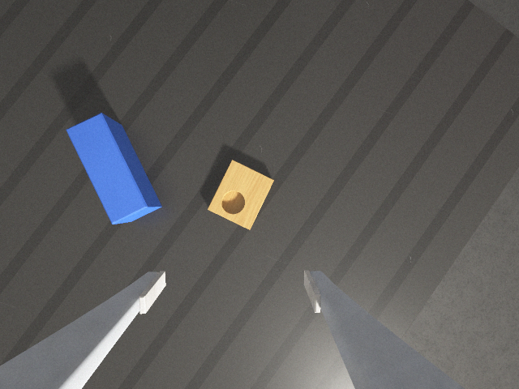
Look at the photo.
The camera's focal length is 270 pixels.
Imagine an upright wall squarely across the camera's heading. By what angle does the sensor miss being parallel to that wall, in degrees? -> approx. 87 deg
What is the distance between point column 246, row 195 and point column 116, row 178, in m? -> approx. 0.128m
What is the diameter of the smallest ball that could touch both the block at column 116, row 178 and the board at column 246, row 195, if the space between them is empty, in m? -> approx. 0.052m
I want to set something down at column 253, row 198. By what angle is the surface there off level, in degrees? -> approx. 0 deg
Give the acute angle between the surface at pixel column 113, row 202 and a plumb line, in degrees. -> approx. 90 deg
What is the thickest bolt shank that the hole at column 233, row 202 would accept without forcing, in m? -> approx. 0.025m
